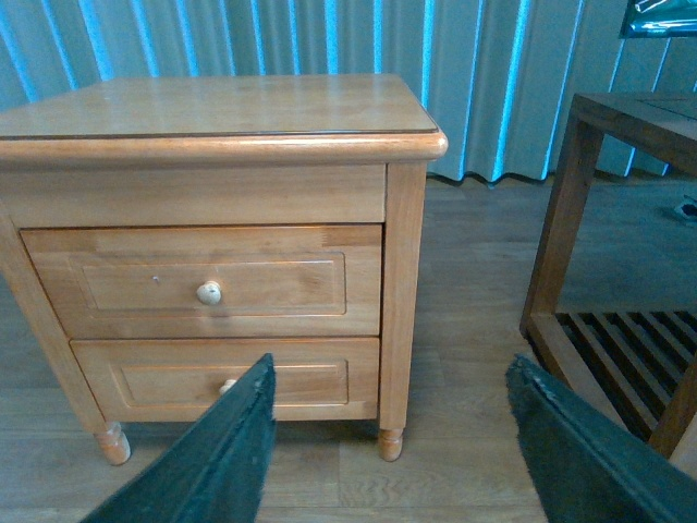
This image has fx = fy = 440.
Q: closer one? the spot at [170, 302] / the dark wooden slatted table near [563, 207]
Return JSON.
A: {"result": "spot at [170, 302]"}
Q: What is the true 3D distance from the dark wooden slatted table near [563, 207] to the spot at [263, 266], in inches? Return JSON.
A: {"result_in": 21.9}
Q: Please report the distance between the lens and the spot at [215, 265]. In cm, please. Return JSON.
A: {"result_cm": 46.3}
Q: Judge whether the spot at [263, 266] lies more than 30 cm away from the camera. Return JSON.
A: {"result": true}
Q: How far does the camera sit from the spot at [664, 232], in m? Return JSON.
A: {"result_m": 1.309}
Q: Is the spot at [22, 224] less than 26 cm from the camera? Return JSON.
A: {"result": false}
